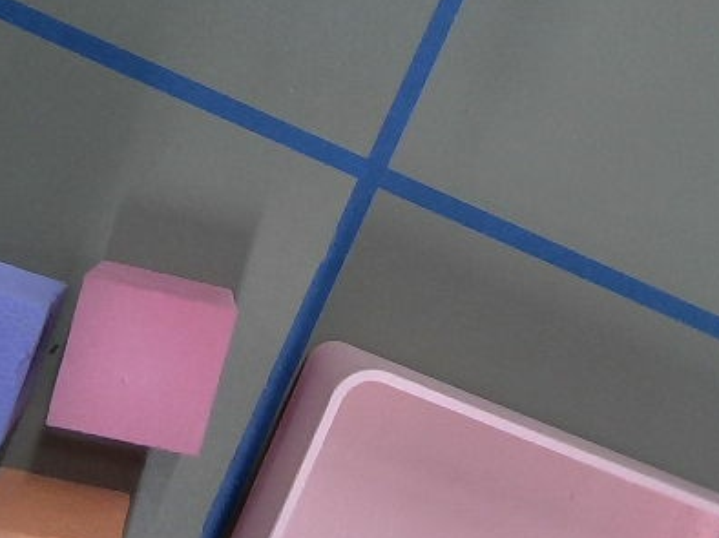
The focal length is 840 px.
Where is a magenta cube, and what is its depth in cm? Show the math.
Position in the image: (148, 345)
Opposite edges: (69, 341), (220, 377)
Size in the image = √((220 - 69)² + (377 - 341)²) = 155 px
Real size ≈ 5.9 cm
Distance = focal length · real size / size in the image = 840 · 5.9 / 155 = 32.0 cm
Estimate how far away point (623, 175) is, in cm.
39.4
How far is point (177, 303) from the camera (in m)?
0.321
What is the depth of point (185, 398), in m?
0.323
